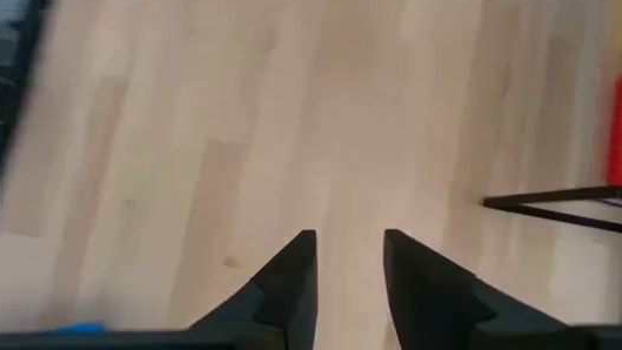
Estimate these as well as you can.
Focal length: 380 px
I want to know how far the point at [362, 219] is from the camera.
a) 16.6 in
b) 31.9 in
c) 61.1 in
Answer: a) 16.6 in
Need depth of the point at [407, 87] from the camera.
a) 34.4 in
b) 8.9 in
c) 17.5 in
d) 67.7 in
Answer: c) 17.5 in
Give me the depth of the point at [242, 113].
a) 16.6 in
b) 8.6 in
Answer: a) 16.6 in
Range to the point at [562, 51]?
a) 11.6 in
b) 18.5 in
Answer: b) 18.5 in
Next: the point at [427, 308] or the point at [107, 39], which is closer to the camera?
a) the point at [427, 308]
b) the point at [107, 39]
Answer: a) the point at [427, 308]
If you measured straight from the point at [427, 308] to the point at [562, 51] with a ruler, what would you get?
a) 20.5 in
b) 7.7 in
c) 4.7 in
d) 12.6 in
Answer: a) 20.5 in
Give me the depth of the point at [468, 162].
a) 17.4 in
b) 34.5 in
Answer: a) 17.4 in
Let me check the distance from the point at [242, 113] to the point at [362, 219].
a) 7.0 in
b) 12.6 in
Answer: a) 7.0 in
